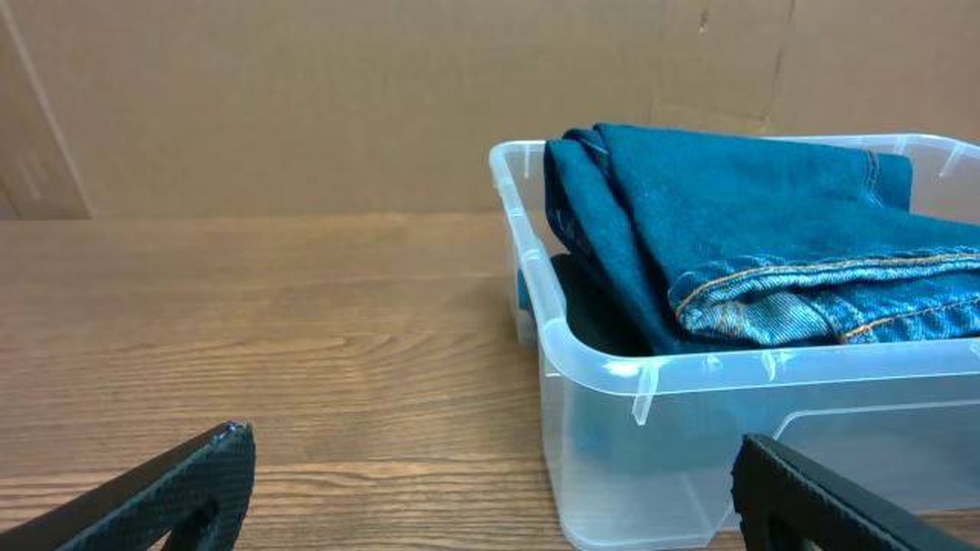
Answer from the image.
Measured against the claw, the container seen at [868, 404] lies right.
Counting only the direction the gripper points, the container is ahead of the jaw tips by 3.1 inches.
